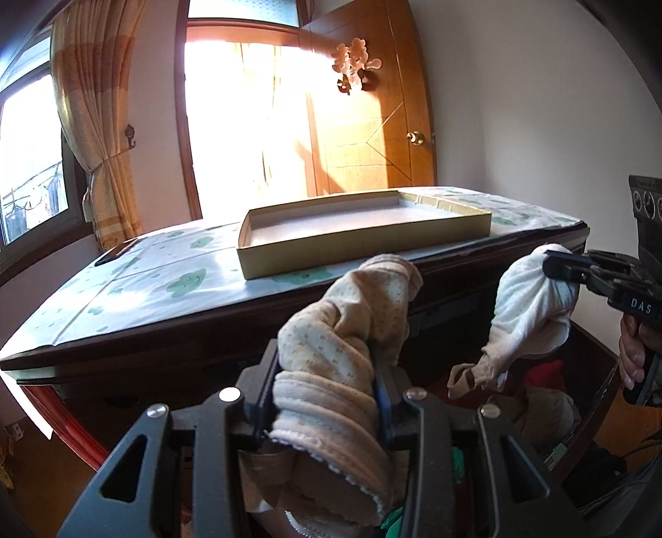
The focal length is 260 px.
Check which of the surface at (251, 283) and the surface at (257, 474) is farther from the camera.
surface at (251, 283)
How far are the surface at (237, 157) and the surface at (251, 283) from each other? Report lengths in centimeters. Leave out the unit.
282.5
Judging by depth only, is the surface at (262, 440) nearer to the viewer than the surface at (231, 282)?
Yes
How far is the surface at (226, 240) located from the surface at (257, 77)? Report lengths in centimeters. Leave out the unit.
305.8
Guess how far the surface at (226, 240) is from the lens. Report lengths in centimeters. Leave out the unit.
36.9
